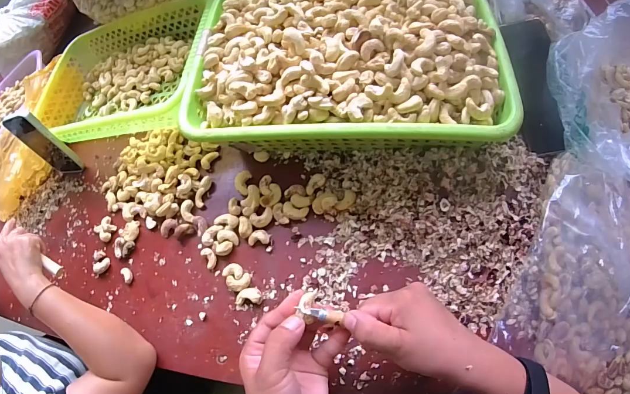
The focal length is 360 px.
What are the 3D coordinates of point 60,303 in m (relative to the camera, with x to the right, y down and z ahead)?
(-0.263, 0.109, 0.296)

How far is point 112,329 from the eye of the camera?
1.038ft

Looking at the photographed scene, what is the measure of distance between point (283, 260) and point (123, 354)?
19.9 cm

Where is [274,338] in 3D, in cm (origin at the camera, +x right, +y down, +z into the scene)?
(-2.7, 10.1, 24.5)

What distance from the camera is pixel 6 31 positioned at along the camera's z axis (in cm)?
57.4

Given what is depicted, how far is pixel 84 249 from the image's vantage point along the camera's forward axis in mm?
442

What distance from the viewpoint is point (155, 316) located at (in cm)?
38.2

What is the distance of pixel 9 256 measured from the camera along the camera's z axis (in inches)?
11.23

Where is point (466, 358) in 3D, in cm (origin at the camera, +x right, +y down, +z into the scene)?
(11.9, 11.3, 23.3)

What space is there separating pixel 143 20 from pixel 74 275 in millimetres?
440

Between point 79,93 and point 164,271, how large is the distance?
16.31 inches

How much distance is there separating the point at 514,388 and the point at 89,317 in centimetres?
41.0

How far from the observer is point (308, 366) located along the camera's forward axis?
275mm

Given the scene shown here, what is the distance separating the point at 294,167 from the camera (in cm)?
41.9

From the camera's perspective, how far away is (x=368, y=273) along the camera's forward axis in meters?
0.36

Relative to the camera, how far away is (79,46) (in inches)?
21.32

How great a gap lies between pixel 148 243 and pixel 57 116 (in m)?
0.33
